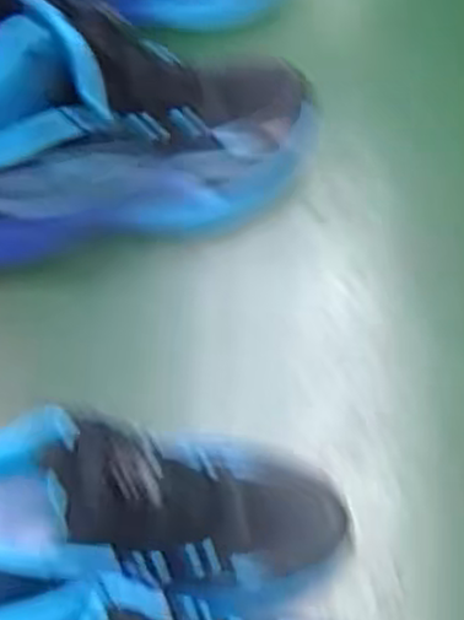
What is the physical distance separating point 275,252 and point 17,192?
6.83 inches

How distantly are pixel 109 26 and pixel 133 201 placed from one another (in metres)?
0.108

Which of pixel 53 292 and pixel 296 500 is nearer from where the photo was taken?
pixel 296 500

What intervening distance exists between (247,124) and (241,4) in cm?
14.7

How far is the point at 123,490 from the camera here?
0.393 m

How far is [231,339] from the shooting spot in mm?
566

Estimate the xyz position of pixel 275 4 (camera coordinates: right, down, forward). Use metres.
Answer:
(0.034, -0.238, 0.681)

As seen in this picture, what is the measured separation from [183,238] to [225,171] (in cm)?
5.3

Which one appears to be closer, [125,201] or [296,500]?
[296,500]

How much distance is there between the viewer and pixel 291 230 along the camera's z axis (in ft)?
1.981

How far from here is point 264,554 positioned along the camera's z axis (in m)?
0.460

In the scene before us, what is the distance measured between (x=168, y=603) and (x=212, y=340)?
0.635 feet

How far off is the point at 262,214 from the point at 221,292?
0.065 meters

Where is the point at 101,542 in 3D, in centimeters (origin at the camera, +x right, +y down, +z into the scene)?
(-5.9, 10.4, 40.6)

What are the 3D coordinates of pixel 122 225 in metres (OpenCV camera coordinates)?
(-0.071, -0.055, 0.567)

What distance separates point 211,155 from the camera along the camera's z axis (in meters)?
0.571

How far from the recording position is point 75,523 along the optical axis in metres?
0.399

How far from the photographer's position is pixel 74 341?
56.4cm

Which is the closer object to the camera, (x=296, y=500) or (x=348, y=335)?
(x=296, y=500)

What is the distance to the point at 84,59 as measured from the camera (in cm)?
47.6

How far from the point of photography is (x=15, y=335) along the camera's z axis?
56.2 cm
